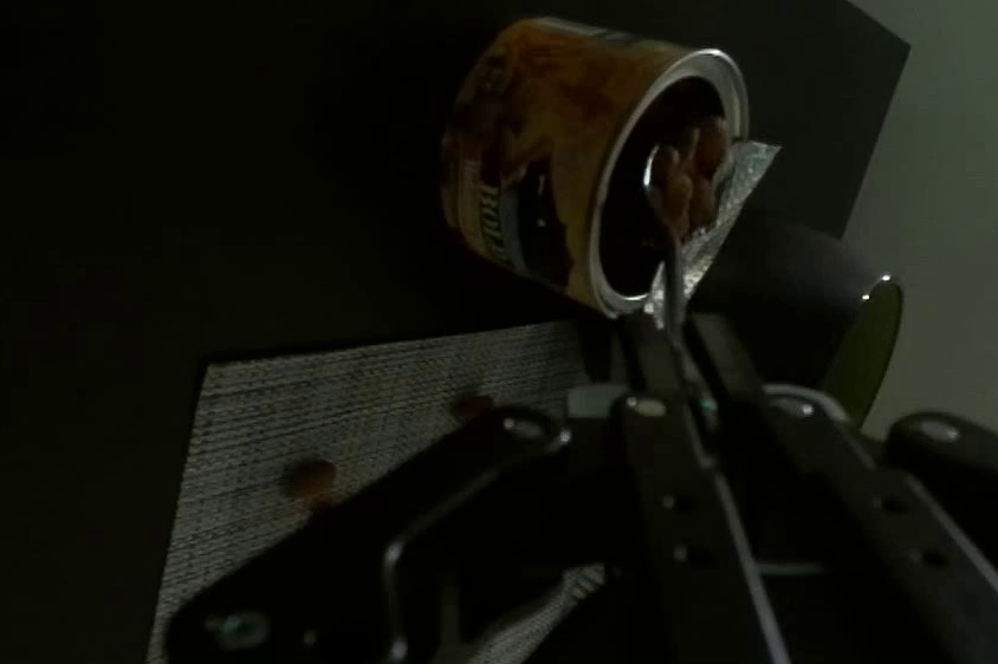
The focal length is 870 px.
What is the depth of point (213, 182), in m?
0.209
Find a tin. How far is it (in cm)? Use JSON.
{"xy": [532, 156], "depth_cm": 23.5}
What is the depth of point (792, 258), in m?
0.309
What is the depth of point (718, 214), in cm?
27.6
